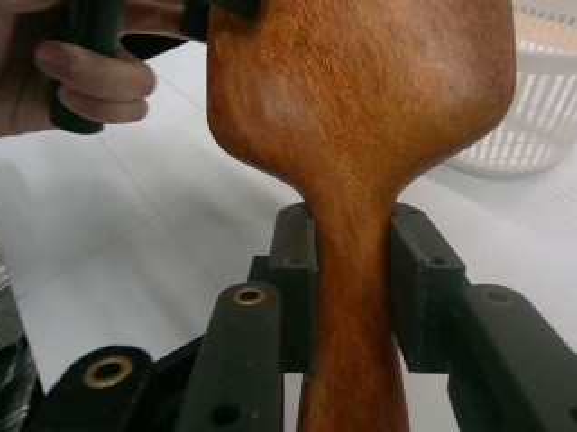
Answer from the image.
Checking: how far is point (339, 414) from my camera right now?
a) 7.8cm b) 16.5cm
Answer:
a
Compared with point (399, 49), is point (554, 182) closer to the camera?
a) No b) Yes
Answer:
a
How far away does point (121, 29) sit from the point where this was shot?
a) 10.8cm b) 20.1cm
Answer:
b
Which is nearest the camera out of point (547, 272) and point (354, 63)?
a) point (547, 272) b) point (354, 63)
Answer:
b
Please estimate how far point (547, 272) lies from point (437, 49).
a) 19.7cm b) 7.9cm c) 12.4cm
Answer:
a
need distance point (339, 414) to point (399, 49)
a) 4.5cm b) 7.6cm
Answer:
b
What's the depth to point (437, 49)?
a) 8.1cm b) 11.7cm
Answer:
a
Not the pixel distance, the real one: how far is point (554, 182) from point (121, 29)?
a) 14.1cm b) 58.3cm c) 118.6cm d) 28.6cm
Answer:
d
